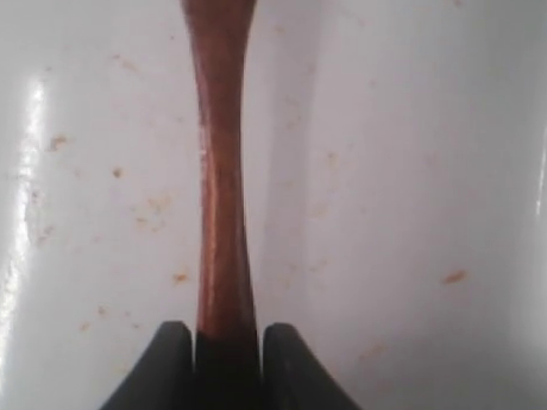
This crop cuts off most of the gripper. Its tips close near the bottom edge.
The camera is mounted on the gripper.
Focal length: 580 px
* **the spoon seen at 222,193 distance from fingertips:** 4.2 centimeters
